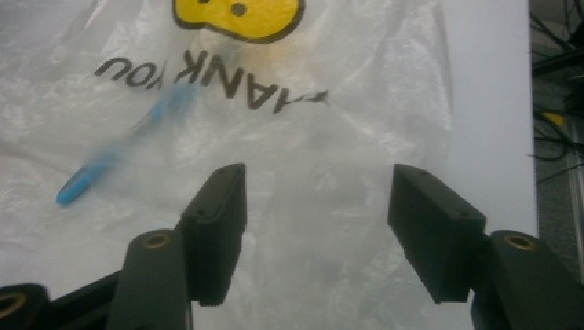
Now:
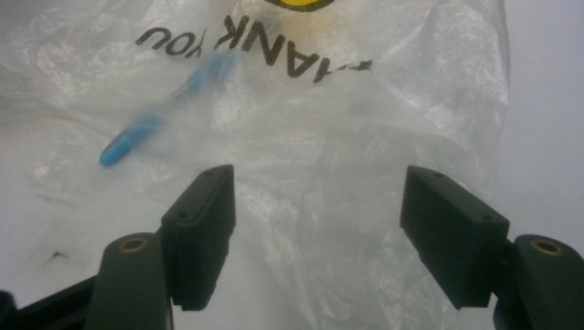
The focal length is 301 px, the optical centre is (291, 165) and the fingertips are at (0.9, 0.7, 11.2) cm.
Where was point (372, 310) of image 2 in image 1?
out of view
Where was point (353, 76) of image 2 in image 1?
[309, 107]
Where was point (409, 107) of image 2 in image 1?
[364, 136]
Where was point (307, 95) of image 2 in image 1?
[267, 127]
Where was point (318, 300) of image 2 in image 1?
out of view
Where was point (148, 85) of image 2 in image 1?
[107, 119]
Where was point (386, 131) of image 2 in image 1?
[337, 167]
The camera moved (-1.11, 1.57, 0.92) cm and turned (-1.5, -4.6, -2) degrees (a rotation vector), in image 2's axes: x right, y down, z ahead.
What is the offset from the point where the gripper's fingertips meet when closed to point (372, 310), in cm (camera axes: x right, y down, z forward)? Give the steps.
Same point in image 1: out of view, so can't triangulate
Depth by eye: about 14.5 cm
Right of the camera = (x - centre x) * depth / focal length = (372 - 291) * 14.5 / 301 = 3.9 cm
Down from the camera = (y - centre y) * depth / focal length = (310 - 165) * 14.5 / 301 = 7.0 cm
From the fingertips = (right, down, depth) - fingertips = (3.9, 7.0, 14.5) - (0.9, 0.7, 11.2) = (3.0, 6.3, 3.3) cm
Between the fingers? no
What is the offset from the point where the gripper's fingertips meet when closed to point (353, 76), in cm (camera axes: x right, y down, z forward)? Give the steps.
Same point in image 1: (309, 107)
Lens distortion: small
Corrected for the turn = (309, 107) rotated by (1.5, 4.6, 2) degrees = (336, 99)
Shift in y = 99 - 76 = 23 px
Pixels from centre = 99 - 165 = -66 px
Depth = (focal length * move down - pixels from centre * move ahead) / shift = (301 * 1.57 - (-66) * 0.92) / 23 = (472.57 - (-60.72)) / 23 = 533.29 / 23 = 23.2 cm
Right of the camera = (x - centre x) * depth / focal length = (353 - 291) * 23.2 / 301 = 4.8 cm
Down from the camera = (y - centre y) * depth / focal length = (76 - 165) * 23.2 / 301 = -6.9 cm
From the fingertips = (right, down, depth) - fingertips = (4.8, -6.9, 23.2) - (0.9, 0.7, 11.2) = (3.9, -7.6, 12.0) cm
Between the fingers? no
